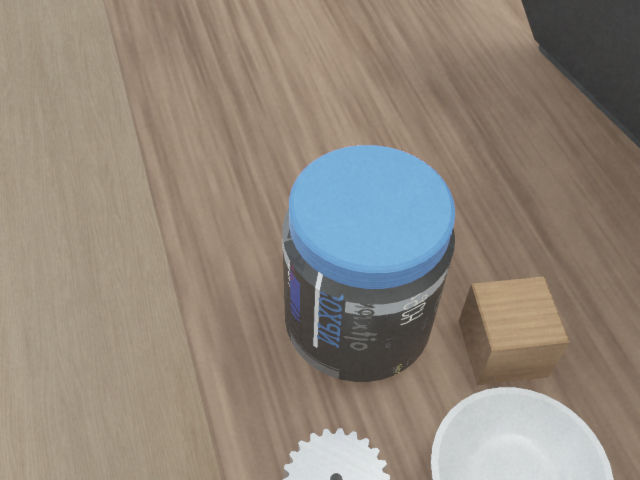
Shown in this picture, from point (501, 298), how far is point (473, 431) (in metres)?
0.063

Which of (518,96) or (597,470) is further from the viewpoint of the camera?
(518,96)

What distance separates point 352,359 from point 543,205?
0.167 meters

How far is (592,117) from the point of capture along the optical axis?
0.473 meters

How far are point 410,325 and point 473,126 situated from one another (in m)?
0.193

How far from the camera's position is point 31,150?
128.5 cm

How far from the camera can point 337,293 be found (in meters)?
0.296

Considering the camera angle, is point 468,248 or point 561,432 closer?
point 561,432

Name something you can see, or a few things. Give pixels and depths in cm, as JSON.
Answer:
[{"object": "block", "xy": [512, 330], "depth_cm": 33.4}]

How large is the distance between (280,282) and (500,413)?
0.427 feet

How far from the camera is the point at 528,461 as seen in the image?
330 mm

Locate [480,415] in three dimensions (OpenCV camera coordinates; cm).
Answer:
(7.3, 8.0, 33.5)

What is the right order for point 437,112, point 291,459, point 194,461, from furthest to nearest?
point 194,461 → point 437,112 → point 291,459

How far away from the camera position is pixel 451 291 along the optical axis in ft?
1.277

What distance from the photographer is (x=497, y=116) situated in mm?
472

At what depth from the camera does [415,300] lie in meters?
0.301

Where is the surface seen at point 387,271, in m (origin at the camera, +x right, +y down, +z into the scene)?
(0.026, 0.012, 0.282)

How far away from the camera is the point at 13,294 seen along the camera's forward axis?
110.5 cm
